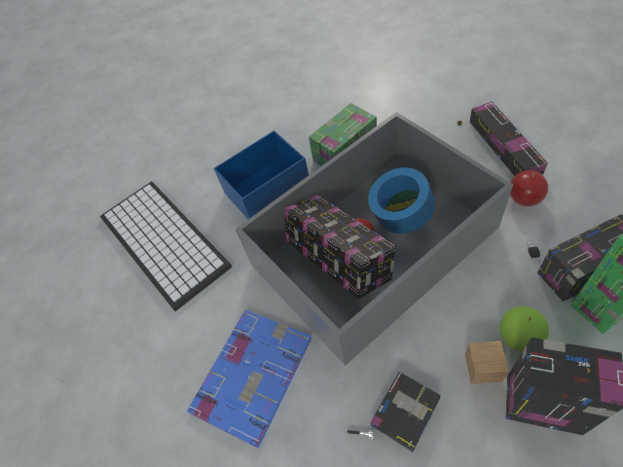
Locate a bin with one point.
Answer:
(259, 171)

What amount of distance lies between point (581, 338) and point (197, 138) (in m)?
0.869

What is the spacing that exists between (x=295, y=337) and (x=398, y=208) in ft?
1.039

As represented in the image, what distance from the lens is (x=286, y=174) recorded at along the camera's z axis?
0.927m

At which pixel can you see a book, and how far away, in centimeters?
(250,377), 76.8 centimeters

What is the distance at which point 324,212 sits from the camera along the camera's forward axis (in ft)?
2.667

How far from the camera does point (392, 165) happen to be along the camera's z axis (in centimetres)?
98.9

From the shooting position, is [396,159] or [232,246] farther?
[396,159]

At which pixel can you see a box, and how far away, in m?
(405, 411), 0.693 m

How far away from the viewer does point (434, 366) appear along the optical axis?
0.751m

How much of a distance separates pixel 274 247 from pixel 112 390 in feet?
1.196

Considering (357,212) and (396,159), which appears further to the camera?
(396,159)

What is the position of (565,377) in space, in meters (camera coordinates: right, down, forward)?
(0.300, 0.170, 0.570)

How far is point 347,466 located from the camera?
68.7 centimetres

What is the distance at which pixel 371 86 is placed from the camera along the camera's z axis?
3.744 feet

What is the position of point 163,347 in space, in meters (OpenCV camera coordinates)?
(-0.256, 0.197, 0.831)

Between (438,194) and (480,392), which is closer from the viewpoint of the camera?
(480,392)

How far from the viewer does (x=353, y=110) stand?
3.261ft

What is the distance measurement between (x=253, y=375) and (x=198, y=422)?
0.362 ft

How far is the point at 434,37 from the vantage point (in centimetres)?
121.3
